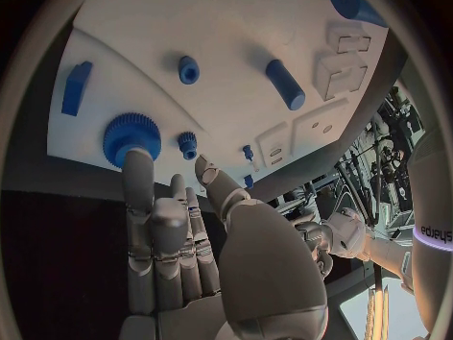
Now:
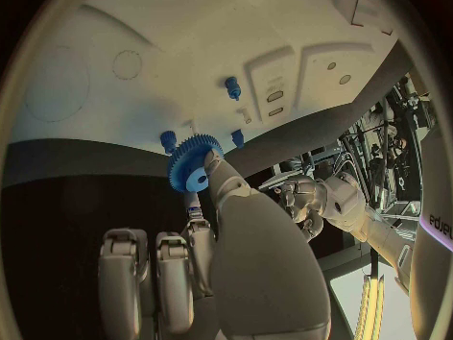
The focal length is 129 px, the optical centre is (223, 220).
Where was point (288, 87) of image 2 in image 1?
[284, 145]
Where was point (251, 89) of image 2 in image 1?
[259, 150]
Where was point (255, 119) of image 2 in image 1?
[262, 167]
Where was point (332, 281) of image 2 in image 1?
[341, 305]
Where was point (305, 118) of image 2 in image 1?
[300, 159]
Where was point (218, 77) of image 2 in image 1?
[238, 146]
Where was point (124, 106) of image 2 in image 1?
[177, 161]
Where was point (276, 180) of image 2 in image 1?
[281, 209]
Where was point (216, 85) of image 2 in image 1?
[237, 151]
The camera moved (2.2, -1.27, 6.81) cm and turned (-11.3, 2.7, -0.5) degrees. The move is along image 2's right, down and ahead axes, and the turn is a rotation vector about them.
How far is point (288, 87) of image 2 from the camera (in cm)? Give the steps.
Same point in image 1: (284, 145)
Lens distortion: too large to triangulate
Depth ≈ 12.1 cm
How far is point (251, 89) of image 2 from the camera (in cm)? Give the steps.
Same point in image 1: (259, 150)
Lens distortion: too large to triangulate
Depth ≈ 12.5 cm
